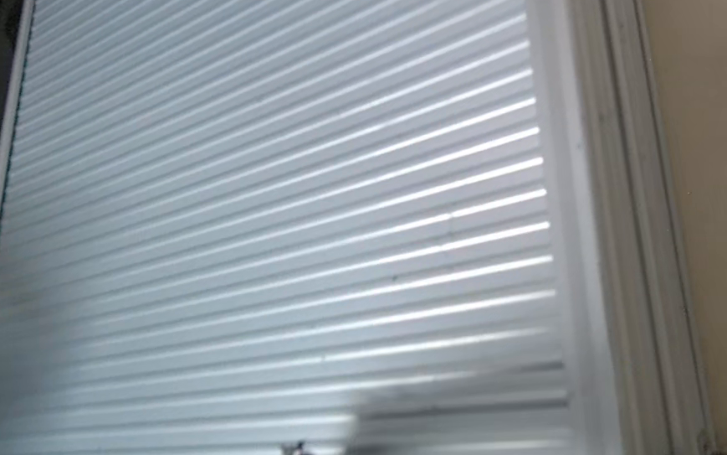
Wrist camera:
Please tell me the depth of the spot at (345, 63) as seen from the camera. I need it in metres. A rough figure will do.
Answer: 0.13m
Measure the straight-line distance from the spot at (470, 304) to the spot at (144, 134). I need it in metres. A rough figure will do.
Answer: 0.11m
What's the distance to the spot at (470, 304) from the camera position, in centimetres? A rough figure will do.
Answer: 9cm
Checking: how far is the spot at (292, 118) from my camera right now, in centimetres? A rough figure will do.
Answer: 13cm
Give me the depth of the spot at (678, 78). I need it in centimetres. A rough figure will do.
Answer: 13cm
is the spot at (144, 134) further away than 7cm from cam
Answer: Yes
